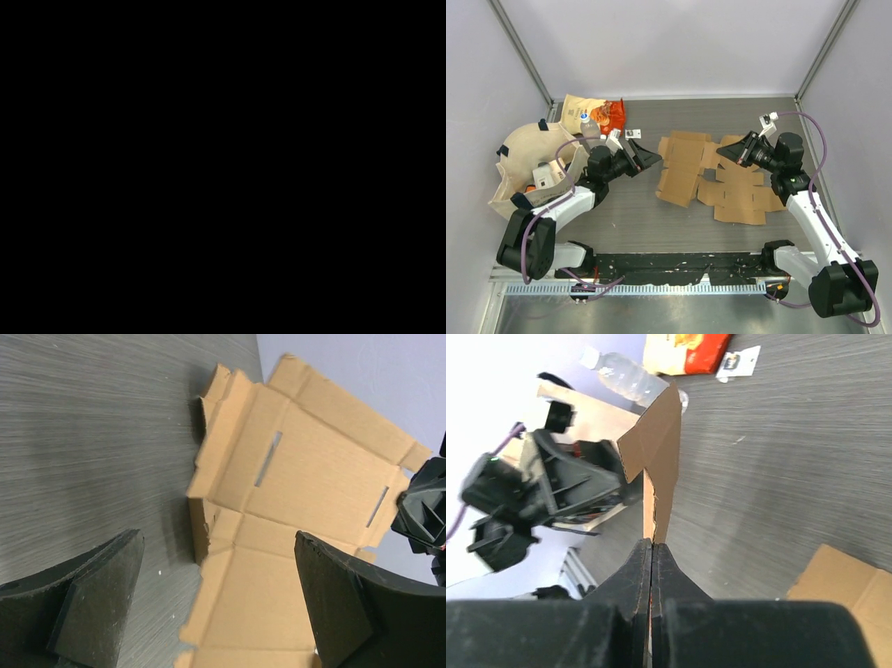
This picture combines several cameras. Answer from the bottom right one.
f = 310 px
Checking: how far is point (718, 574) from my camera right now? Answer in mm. About 443 millimeters.
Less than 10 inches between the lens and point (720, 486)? nope
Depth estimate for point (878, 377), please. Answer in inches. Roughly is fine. Somewhere near 13 inches.
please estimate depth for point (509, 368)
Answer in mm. Looks like 709 millimeters.
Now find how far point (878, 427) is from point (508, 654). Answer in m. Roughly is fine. Approximately 0.39 meters.
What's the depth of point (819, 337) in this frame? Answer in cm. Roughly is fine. The depth is 41 centimeters.
